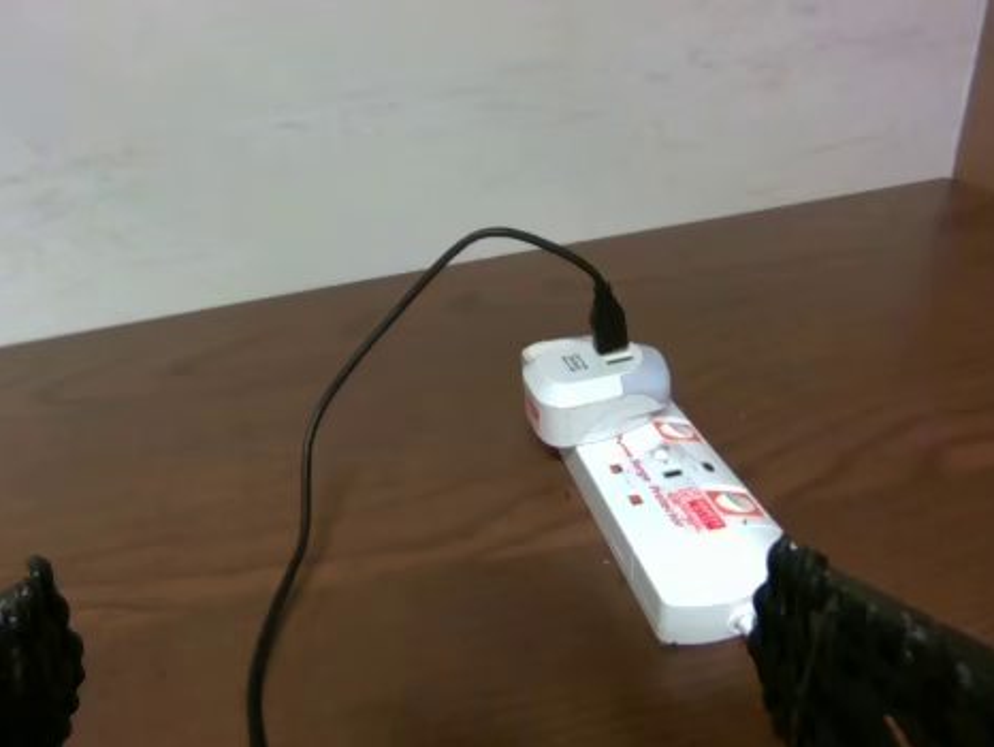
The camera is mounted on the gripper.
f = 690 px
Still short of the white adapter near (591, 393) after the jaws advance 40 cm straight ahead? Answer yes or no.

no

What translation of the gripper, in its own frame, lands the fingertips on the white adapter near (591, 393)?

In gripper coordinates, the offset from the fingertips to the white adapter near (591, 393) is 9 cm to the right, 7 cm down and 23 cm forward.

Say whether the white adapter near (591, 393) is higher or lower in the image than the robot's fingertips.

In the image, the white adapter near (591, 393) appears higher than the robot's fingertips.

